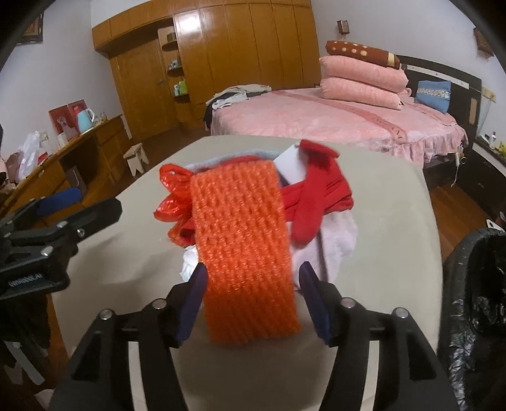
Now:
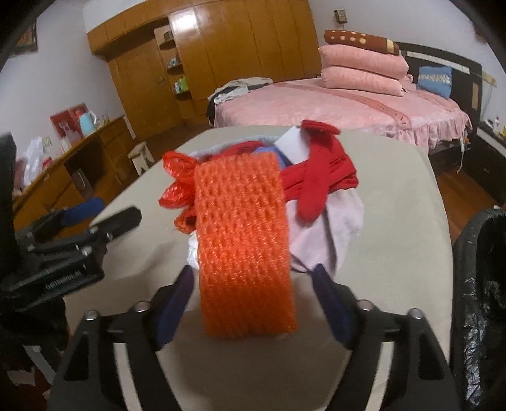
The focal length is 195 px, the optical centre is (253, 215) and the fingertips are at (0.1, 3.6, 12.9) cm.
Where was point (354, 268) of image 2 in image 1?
[345, 287]
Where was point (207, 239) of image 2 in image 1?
[207, 251]
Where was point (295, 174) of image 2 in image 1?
[292, 195]
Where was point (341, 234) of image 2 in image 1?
[333, 256]
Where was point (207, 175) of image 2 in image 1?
[204, 186]
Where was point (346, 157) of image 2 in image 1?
[342, 179]
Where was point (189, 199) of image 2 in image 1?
[184, 213]
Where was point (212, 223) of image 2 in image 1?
[212, 235]
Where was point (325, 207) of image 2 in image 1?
[320, 229]
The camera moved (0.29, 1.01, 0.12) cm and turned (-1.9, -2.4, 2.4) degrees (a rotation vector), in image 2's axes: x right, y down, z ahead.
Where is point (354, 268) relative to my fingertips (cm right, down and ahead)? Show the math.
Match in image 1: (345, 287)
Lens distortion: too large to triangulate
Depth ~ 14.9 cm
Right of the camera ~ 8.8 cm
Down from the camera ~ 4.6 cm
Offset = (right, down, depth) - fingertips = (8.8, 4.6, 14.9) - (0.1, 3.6, 12.9) = (8.7, 1.0, 2.0) cm
Between the fingers? no
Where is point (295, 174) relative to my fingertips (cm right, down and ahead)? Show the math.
Match in image 1: (292, 195)
Lens distortion: too large to triangulate
Depth ~ 14.8 cm
Right of the camera ~ 3.3 cm
Down from the camera ~ -3.3 cm
Offset = (right, down, depth) - fingertips = (3.3, -3.3, 14.8) - (0.1, 3.6, 12.9) = (3.2, -6.9, 1.9) cm
Between the fingers? no
